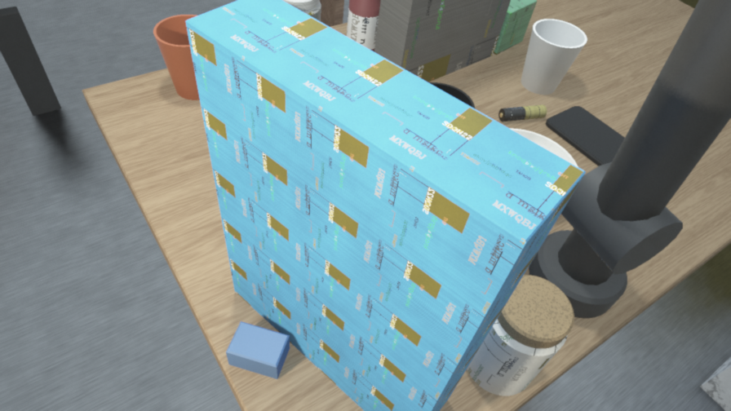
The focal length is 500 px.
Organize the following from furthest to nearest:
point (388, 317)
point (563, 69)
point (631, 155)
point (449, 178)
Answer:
point (563, 69) → point (631, 155) → point (388, 317) → point (449, 178)

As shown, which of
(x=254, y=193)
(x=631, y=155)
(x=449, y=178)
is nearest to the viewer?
(x=449, y=178)

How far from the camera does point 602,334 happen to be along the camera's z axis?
0.494 meters

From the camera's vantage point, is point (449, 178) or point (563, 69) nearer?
point (449, 178)

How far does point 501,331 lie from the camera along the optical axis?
38.5cm

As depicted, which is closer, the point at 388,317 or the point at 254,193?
the point at 388,317

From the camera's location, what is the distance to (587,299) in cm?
47.9

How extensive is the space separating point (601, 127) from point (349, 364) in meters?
0.517

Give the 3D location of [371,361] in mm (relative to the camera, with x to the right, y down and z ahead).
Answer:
(4, 110, 357)

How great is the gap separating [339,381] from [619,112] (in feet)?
1.917

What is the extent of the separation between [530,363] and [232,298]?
10.69 inches

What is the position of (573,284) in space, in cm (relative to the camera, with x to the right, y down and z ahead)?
(20.2, 7.6, 48.8)

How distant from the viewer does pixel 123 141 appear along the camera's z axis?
60.3 cm

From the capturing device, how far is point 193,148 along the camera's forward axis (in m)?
0.607

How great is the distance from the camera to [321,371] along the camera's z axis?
1.451 ft

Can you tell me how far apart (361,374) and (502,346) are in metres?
0.110

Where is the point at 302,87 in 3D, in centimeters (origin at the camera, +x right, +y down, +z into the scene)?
(-3.1, -5.7, 24.5)

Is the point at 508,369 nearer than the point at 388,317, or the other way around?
the point at 388,317

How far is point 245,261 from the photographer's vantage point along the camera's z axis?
41.8 centimetres

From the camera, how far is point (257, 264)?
40.4 centimetres

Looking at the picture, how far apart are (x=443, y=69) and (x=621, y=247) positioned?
1.370 feet

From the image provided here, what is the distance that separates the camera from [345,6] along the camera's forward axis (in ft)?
8.212

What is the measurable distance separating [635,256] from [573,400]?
101.4 cm
